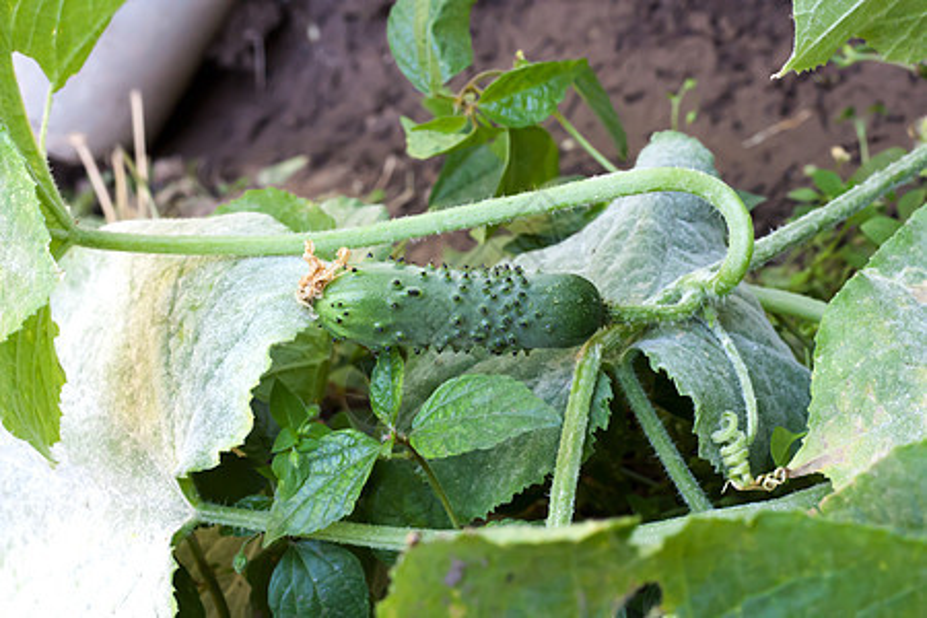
End to end, the cucumber at [460, 307] spans about 3.5 in.
The cucumber at [460, 307] is approximately 1.0 in in width.
